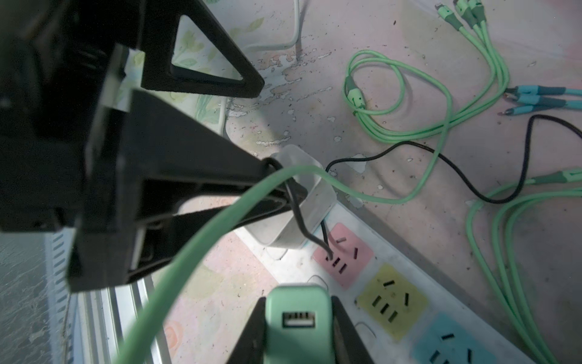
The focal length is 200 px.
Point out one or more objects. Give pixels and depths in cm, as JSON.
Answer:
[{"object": "white power strip", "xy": [371, 328], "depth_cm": 13.9}, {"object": "pink socket", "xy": [343, 255], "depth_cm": 15.5}, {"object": "green plug", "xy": [299, 321], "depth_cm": 7.8}]

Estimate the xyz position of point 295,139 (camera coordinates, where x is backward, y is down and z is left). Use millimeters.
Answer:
(-226, -52, 0)

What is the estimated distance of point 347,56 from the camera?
0.236 metres

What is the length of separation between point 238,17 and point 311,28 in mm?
119

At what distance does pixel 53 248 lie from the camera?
26.5 cm

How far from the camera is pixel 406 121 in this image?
7.90 inches

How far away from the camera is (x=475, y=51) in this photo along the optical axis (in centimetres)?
20.2

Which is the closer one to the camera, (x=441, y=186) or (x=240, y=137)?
(x=441, y=186)

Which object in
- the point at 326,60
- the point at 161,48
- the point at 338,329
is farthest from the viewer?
the point at 326,60

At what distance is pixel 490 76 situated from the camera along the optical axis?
193 millimetres

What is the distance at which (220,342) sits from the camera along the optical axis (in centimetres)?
19.0

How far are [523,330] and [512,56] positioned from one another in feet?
0.718

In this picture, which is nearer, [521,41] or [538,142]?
[538,142]

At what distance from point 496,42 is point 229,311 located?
1.161 feet

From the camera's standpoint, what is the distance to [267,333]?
0.076 m

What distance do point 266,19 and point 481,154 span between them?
0.976 feet

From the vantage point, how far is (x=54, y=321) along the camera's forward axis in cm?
23.8

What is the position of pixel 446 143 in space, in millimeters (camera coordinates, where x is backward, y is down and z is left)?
(-187, -40, -137)
